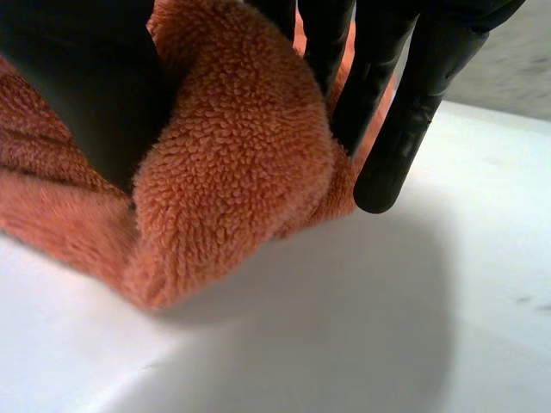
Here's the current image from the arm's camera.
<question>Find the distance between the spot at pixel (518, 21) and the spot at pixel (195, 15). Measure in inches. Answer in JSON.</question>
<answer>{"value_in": 23}</answer>
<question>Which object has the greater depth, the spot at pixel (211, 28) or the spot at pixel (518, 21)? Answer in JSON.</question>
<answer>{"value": "spot at pixel (518, 21)"}</answer>
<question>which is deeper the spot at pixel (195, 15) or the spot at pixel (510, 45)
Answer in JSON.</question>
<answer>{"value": "spot at pixel (510, 45)"}</answer>
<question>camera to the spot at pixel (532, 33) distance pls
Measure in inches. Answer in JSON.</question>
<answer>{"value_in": 19}</answer>
